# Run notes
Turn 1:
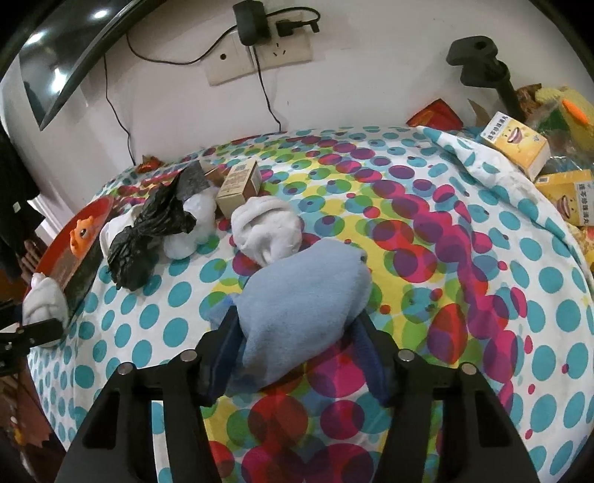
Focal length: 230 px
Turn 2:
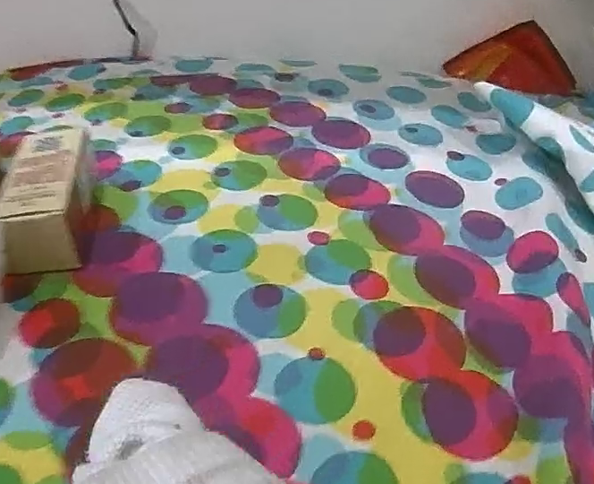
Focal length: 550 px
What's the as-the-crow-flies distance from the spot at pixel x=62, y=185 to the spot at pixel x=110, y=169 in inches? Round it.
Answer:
2 inches
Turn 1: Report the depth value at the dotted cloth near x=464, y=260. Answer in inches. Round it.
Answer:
5 inches
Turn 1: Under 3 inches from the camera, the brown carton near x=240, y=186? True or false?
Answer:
false
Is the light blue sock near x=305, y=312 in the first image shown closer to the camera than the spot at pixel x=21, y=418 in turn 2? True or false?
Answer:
true
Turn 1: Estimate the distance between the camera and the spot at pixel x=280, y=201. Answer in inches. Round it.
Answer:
6 inches
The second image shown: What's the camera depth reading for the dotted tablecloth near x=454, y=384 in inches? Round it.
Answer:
6 inches
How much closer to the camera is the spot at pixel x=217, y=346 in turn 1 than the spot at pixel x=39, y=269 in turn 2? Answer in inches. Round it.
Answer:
4 inches
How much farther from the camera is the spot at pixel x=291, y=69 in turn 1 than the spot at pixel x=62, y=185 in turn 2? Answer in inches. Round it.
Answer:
3 inches
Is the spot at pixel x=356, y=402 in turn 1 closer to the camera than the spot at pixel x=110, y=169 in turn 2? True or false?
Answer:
true
